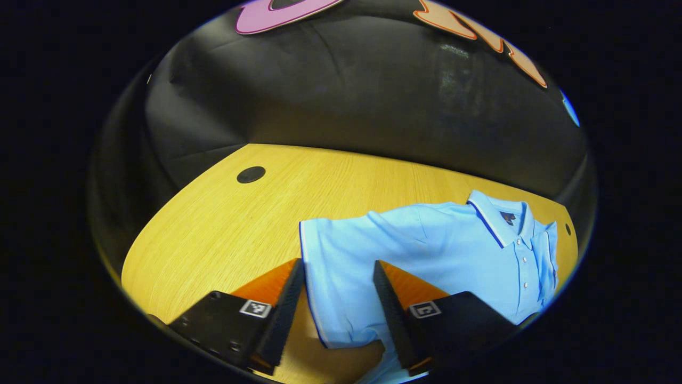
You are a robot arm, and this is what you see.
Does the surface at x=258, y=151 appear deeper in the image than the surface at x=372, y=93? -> Yes.
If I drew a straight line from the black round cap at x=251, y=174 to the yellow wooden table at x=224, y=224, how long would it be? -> Around 11.5 centimetres.
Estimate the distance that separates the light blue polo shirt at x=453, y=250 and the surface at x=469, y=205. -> Around 9.6 centimetres.
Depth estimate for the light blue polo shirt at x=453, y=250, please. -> Around 14.0 centimetres.
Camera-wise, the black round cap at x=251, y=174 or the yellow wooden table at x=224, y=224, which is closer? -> The yellow wooden table.
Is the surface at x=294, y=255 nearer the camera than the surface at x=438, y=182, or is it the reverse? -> The surface at x=294, y=255.
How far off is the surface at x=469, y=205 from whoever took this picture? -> Around 19.1 centimetres.
